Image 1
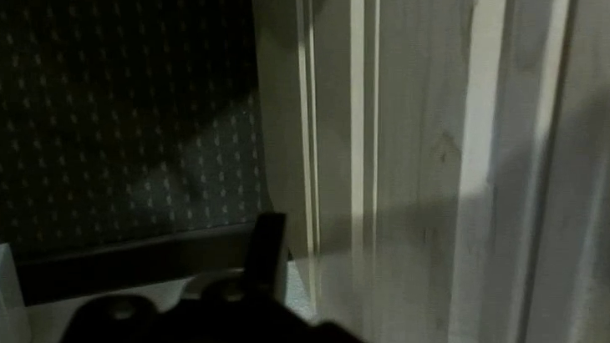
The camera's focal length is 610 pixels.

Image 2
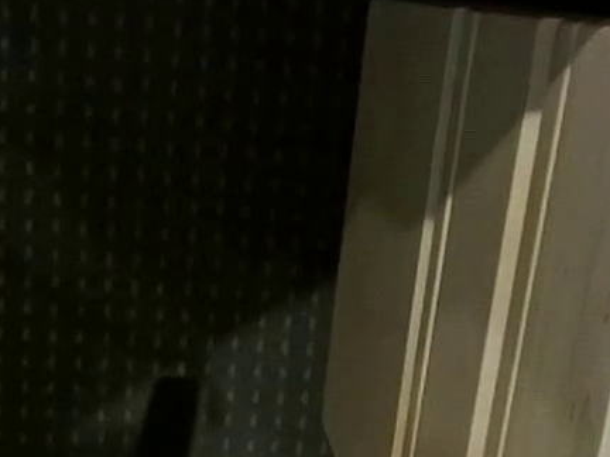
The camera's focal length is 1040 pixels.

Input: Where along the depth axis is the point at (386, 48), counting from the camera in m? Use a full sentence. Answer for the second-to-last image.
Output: The photo places the point at (386, 48) at a depth of 0.284 m.
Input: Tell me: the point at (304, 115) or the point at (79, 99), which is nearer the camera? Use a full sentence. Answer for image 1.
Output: When the point at (304, 115) and the point at (79, 99) are compared by distance to the camera, the closer is the point at (304, 115).
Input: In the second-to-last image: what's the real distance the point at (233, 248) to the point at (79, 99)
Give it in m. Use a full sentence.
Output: A straight line from the point at (233, 248) to the point at (79, 99) would be 0.297 m long.
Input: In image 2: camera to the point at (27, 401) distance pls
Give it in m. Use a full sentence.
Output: Looking through the camera, the point at (27, 401) is about 1.034 m away.
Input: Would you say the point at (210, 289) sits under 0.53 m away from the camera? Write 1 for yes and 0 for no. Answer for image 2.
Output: 0
